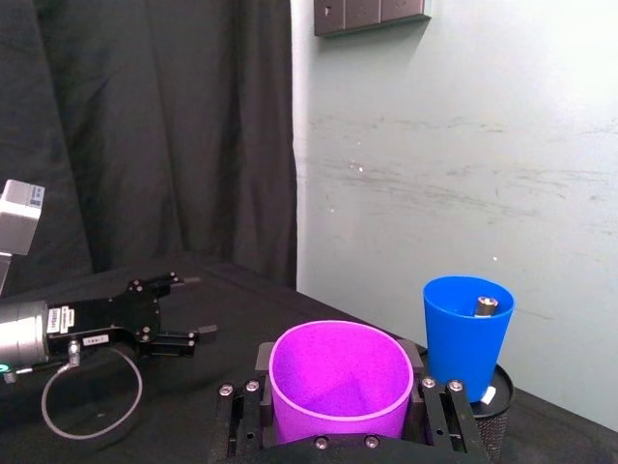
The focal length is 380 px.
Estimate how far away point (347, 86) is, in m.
0.86
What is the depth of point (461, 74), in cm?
68.7
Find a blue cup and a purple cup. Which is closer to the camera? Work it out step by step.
Blue cup: at (464, 342), depth ~ 25.9 cm
Purple cup: at (342, 377), depth ~ 16.3 cm
Depths: 16.3 < 25.9
Closer: purple cup
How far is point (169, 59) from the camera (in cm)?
76.1
